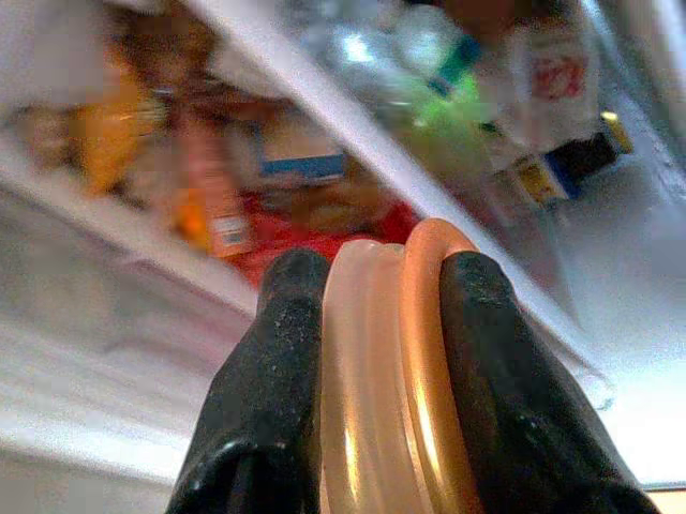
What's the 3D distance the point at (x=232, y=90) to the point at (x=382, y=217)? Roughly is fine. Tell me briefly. approx 19 cm
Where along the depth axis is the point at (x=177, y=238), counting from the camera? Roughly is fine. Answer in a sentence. It's 38 cm away.
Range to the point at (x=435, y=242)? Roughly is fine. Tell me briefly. Maybe 10 cm.
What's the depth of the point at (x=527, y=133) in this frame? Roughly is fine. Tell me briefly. Somewhere near 43 cm.
